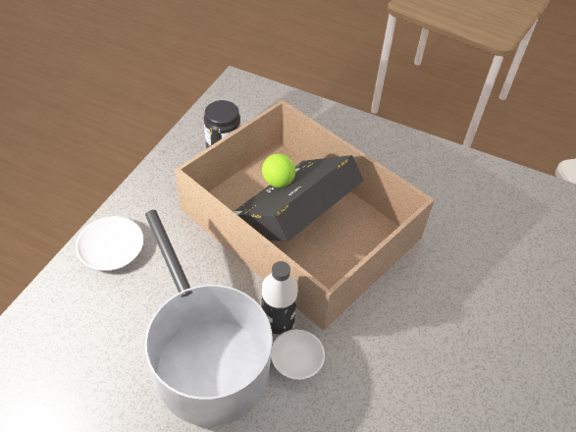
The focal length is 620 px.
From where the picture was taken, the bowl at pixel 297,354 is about 108.6 cm away.
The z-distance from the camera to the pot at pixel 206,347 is 108.7 cm.
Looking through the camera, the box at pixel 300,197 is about 112.7 cm away.
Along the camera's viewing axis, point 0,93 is 241.0 cm out.
